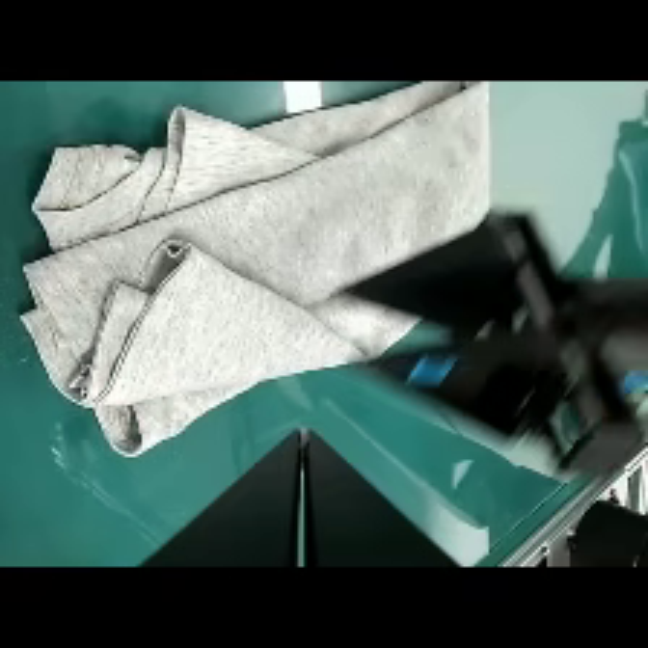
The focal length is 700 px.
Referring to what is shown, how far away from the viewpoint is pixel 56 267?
29.9cm

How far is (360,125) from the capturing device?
40.9 cm

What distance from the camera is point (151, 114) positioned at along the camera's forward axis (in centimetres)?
33.0

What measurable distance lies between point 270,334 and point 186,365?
0.171 feet

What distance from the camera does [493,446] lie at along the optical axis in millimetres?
598

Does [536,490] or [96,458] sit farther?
[536,490]

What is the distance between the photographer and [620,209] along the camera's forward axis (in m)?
0.641

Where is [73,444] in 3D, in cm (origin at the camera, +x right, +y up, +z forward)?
(-11.3, -5.4, 34.3)

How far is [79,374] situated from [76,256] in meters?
0.054

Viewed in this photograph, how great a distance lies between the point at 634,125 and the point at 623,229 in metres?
0.094

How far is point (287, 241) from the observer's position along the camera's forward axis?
0.377 meters

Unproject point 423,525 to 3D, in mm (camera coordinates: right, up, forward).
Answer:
(98, -154, 561)

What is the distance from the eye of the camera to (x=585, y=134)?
57.4cm

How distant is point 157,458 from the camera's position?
0.377 m

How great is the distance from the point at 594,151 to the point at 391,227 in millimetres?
268

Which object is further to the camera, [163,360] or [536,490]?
[536,490]

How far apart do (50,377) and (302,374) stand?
0.164 meters

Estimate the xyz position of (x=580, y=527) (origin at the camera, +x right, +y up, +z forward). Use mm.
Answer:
(294, -204, 734)

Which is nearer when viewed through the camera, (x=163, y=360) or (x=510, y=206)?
(x=163, y=360)

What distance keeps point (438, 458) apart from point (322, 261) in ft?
0.747

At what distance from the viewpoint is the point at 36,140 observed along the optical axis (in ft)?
0.982
